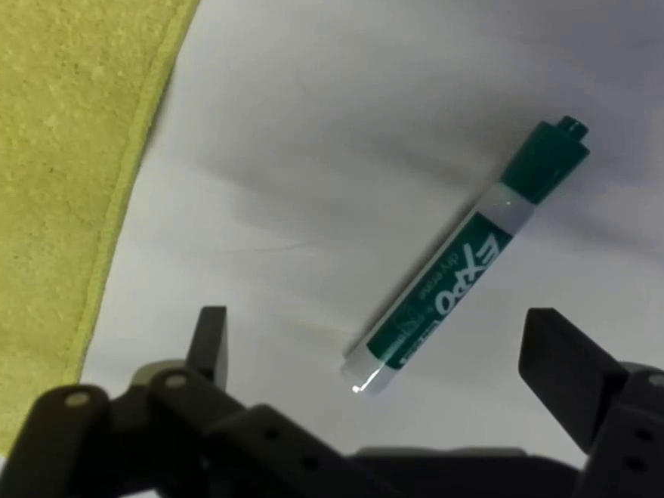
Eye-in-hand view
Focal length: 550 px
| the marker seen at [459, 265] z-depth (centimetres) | 19.7 |
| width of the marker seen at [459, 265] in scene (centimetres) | 1.8 |
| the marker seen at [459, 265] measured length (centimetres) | 12.6 |
